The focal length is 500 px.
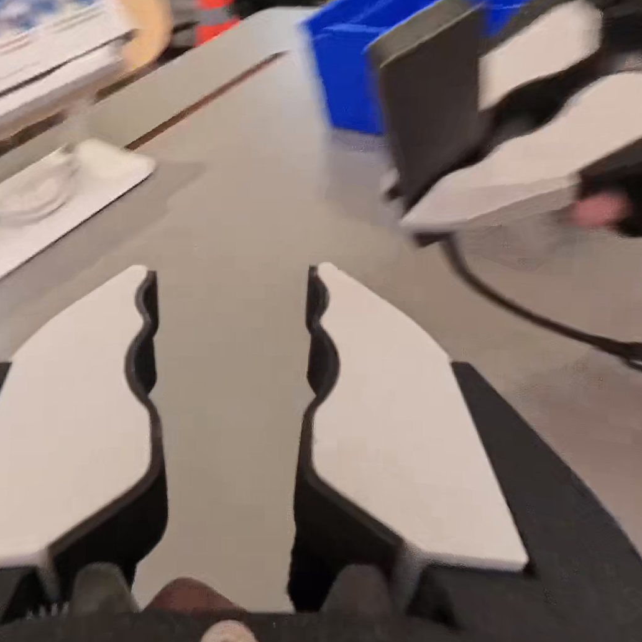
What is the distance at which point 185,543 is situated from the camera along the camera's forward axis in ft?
0.807

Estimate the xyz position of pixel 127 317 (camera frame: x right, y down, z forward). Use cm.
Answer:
(-4.1, -0.1, 9.8)

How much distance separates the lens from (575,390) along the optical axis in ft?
0.959

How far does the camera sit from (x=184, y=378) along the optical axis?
1.036ft

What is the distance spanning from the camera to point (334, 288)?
0.116 metres

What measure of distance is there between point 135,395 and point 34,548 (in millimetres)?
28

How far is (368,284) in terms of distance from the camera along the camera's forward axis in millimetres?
360

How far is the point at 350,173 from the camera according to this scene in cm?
45.8

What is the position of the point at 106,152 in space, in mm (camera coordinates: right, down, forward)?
(-251, -195, 539)

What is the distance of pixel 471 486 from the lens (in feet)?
0.246

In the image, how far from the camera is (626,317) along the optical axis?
1.062 feet

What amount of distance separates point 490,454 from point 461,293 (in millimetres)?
276

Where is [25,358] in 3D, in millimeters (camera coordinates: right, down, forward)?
(-55, 7, 85)

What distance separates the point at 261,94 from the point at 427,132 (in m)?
0.490

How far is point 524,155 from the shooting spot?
0.183 m
